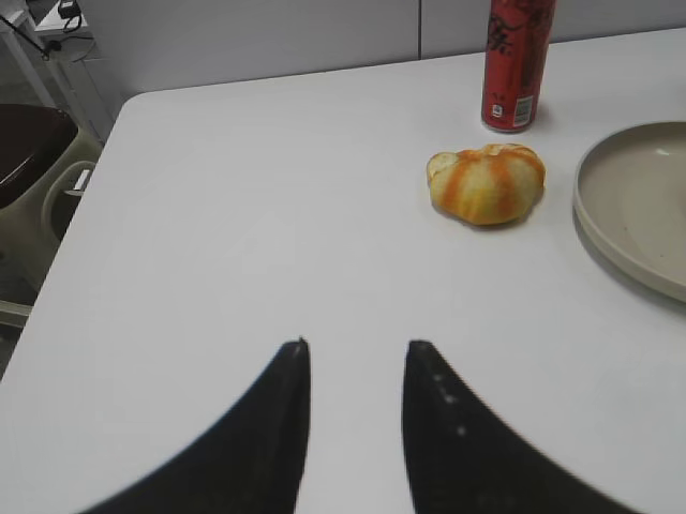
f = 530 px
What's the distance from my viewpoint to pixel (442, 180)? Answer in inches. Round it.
Roughly 17 inches from the viewpoint.

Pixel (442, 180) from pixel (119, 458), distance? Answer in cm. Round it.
31 centimeters or so.

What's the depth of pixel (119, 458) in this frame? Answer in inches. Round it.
It's about 14 inches away.

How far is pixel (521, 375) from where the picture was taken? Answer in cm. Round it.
Roughly 35 centimeters from the viewpoint.

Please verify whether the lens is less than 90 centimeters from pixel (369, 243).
Yes

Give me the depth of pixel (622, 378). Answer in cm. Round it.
That's 34 centimeters.

